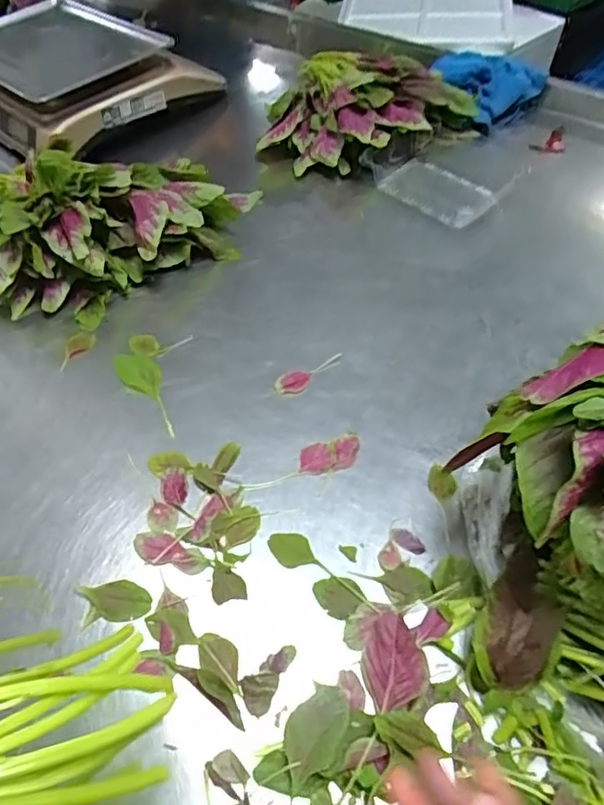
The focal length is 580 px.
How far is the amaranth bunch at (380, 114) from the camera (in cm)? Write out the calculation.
Endpoints: (267, 116), (476, 110)
Physical size ≈ 30.4 cm
Size in the image = √((476 - 267)² + (116 - 110)²) = 209 px
Depth = focal length · physical size / size in the image = 580 · 30.4 / 209 = 84.4 cm
